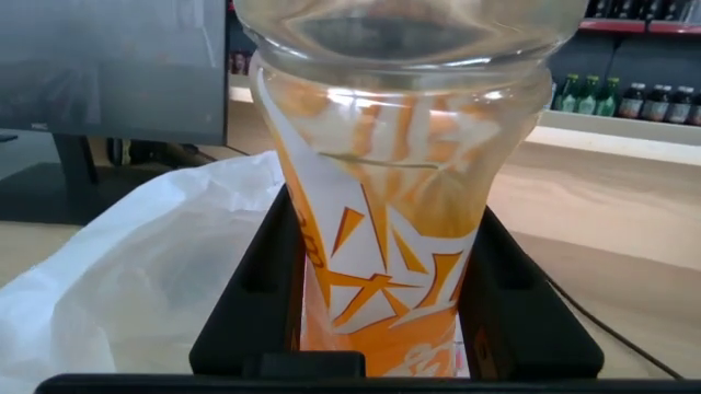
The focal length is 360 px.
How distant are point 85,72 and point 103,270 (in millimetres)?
398

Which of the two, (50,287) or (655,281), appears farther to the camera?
(655,281)

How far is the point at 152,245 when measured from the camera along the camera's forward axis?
0.251 meters

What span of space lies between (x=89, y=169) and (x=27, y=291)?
46.2 centimetres

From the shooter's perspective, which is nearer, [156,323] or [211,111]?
[156,323]

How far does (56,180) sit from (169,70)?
0.301m

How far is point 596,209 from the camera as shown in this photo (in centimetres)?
47.4

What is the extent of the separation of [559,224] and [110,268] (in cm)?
52.5

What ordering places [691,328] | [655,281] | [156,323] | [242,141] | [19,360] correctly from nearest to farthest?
[19,360] → [156,323] → [691,328] → [655,281] → [242,141]

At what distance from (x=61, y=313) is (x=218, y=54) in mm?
367

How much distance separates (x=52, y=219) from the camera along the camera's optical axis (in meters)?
0.480

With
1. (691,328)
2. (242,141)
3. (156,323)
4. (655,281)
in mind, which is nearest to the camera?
(156,323)

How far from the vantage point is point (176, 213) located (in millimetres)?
236

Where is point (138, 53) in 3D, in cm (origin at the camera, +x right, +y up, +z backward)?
(-26.8, 19.5, -46.2)

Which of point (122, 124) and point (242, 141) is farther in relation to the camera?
point (242, 141)

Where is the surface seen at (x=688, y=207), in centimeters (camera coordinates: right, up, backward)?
(42.6, -0.6, -43.4)

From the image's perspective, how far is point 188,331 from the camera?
11.86 inches

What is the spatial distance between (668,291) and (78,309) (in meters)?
0.580

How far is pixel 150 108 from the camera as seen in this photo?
0.474 m

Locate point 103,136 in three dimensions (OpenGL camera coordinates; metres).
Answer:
(-0.329, 0.090, -0.487)

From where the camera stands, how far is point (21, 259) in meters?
0.413

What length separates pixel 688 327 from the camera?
14.47 inches

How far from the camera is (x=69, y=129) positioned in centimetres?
48.9
